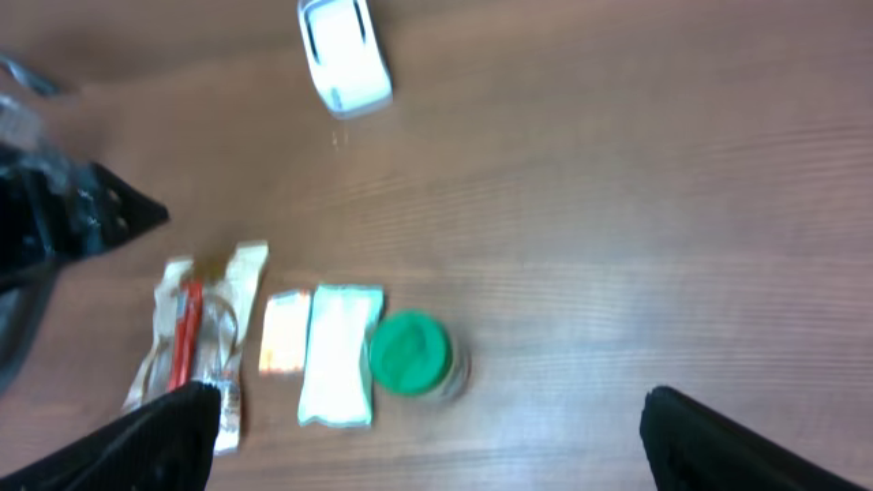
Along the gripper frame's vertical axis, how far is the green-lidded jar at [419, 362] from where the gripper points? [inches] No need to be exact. 6 down
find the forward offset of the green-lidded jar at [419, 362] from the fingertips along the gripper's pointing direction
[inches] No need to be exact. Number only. 8
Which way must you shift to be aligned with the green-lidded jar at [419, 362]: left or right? left
